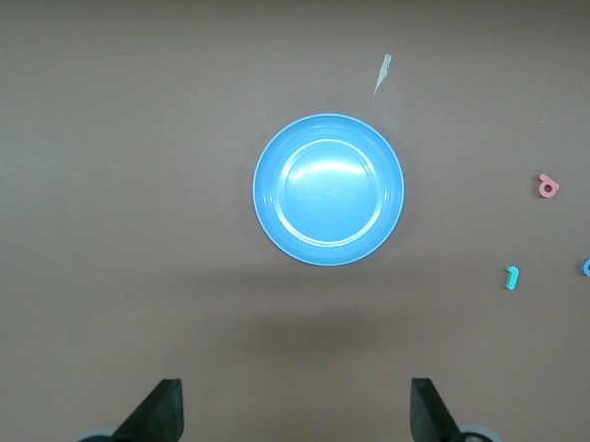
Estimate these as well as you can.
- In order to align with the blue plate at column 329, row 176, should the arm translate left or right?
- Right
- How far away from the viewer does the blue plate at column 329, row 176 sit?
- 52.2 centimeters
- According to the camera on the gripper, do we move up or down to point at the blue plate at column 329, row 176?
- Up
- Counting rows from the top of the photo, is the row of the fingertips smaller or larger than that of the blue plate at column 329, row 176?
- Larger
